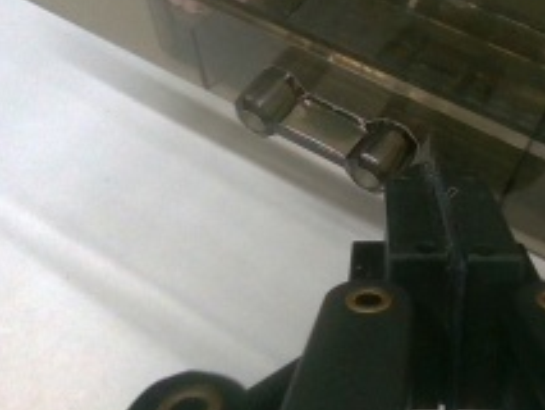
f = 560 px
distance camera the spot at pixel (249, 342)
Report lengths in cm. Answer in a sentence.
From the viewpoint of this photo, the spot at pixel (249, 342) is 17.0 centimetres away.
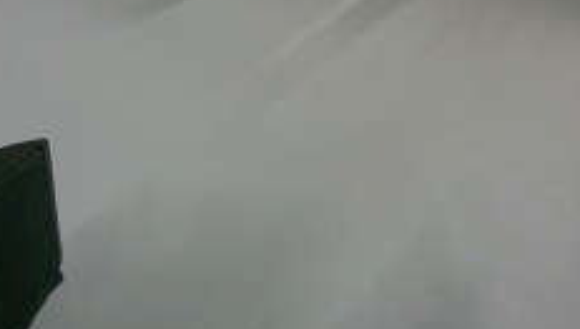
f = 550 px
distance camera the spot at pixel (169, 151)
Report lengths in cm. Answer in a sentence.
From the viewpoint of this photo, the spot at pixel (169, 151) is 17.8 centimetres away.
